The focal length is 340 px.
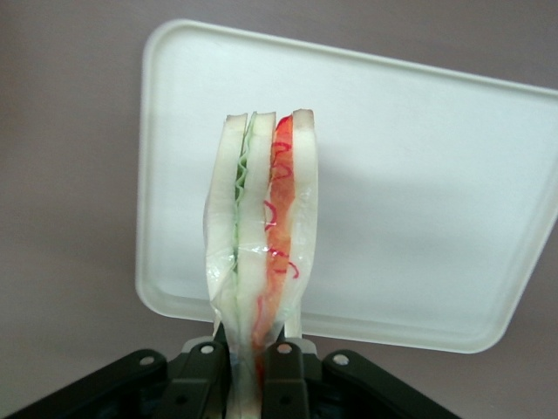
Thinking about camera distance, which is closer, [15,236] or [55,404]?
[55,404]

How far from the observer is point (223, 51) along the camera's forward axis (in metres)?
0.271

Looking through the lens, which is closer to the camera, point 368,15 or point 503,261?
point 368,15

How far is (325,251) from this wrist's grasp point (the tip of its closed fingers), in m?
0.176

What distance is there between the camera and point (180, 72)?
276 mm

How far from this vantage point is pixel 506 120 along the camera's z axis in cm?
29.3

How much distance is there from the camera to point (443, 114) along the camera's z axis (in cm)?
29.1

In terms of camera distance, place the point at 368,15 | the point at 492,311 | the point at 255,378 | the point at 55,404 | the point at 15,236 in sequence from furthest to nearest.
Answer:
the point at 492,311, the point at 15,236, the point at 368,15, the point at 255,378, the point at 55,404

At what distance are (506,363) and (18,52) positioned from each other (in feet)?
1.845

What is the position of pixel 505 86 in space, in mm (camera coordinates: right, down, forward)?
(189, -107, 284)

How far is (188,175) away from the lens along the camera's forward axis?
0.304 metres

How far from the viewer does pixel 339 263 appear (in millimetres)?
334

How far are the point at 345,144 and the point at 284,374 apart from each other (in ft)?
0.760

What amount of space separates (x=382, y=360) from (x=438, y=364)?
6.4 cm

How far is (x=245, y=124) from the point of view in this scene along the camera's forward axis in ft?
0.612

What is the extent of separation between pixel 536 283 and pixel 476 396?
0.155 metres

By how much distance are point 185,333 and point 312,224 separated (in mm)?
271

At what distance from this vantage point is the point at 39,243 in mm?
323

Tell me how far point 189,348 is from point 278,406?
0.160 ft

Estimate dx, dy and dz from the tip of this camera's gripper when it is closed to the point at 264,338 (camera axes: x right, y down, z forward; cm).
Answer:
(0.6, -0.4, -3.1)

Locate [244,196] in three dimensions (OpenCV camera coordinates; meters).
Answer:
(-0.016, -0.008, 0.150)

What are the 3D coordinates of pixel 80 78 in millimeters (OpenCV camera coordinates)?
(-166, -111, 277)

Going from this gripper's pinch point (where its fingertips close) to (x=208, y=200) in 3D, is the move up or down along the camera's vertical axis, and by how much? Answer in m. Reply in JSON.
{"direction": "up", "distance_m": 0.058}

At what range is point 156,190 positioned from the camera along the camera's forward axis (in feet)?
1.005

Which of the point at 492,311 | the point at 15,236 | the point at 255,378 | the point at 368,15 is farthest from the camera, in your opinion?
the point at 492,311

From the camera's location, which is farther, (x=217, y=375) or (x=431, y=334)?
(x=431, y=334)

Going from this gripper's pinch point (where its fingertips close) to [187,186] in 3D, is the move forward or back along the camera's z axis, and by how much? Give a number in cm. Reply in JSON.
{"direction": "forward", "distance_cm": 14.3}
